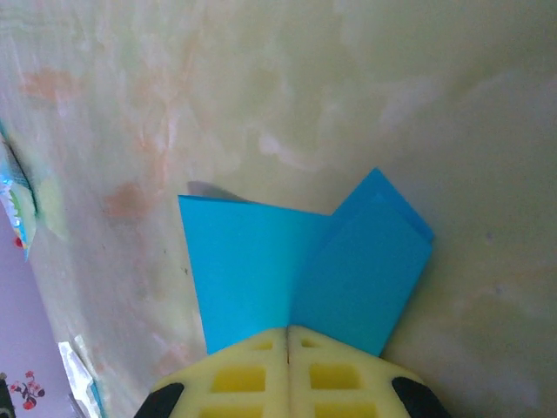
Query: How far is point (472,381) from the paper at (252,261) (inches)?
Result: Point (472,381) and the paper at (252,261) are 2.2 inches apart.
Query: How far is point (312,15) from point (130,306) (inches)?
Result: Point (312,15) and point (130,306) are 7.6 inches apart.
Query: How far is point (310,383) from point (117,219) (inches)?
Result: Point (310,383) and point (117,219) are 5.9 inches apart.
